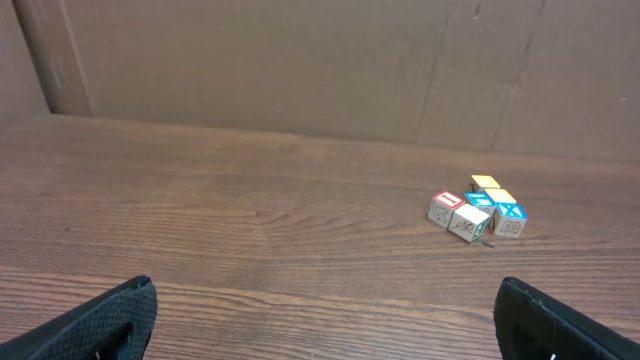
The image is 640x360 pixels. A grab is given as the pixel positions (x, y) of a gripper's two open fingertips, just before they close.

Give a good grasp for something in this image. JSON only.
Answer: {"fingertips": [[428, 203], [489, 240]]}

